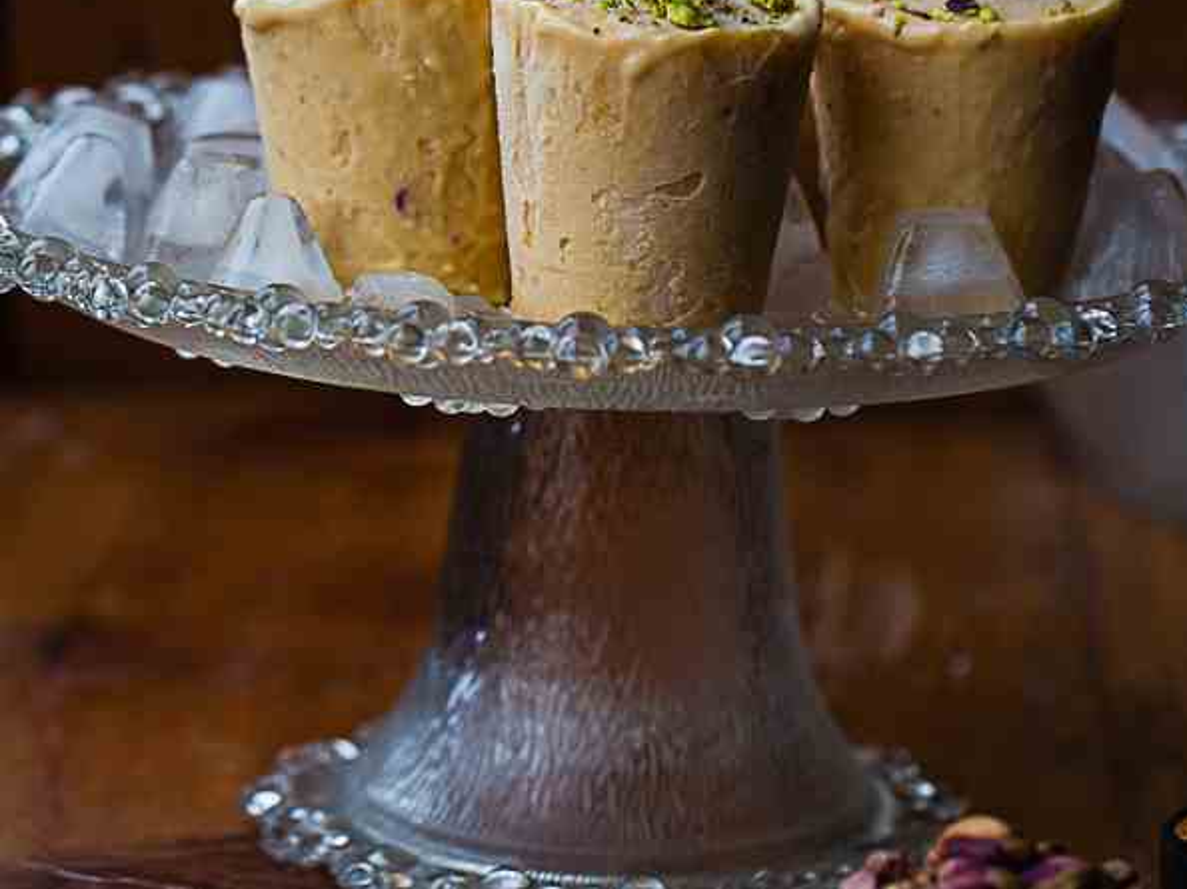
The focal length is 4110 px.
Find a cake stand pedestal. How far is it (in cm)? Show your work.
Pixel: (608, 676)
Endpoints: (266, 820), (794, 598)
Apparent size = √((794 − 266)² + (820 − 598)²) = 573 px
True size ≈ 12.2 cm
Depth = focal length × true size / apparent size = 4110 × 12.2 / 573 = 87.5 cm
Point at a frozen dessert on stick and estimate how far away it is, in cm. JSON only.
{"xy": [384, 104], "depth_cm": 82.5}
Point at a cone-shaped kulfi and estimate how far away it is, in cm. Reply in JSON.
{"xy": [644, 136], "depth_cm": 78.3}
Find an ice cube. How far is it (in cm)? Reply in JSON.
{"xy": [1136, 232], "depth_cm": 87.0}
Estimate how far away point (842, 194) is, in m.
0.84
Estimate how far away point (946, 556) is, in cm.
110.2
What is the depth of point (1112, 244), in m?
0.88
